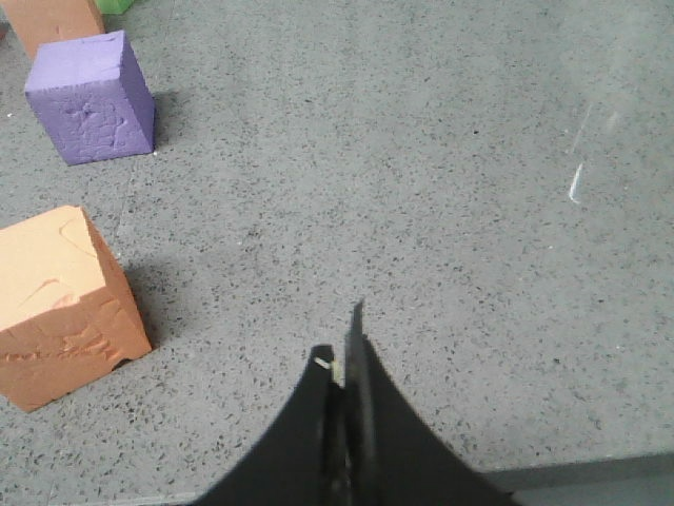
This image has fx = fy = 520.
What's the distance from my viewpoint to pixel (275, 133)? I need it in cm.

It's 37.3 cm away.

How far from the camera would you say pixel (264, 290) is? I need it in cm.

Depth: 28.5 cm.

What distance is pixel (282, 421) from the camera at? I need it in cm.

It's 8.2 cm away.

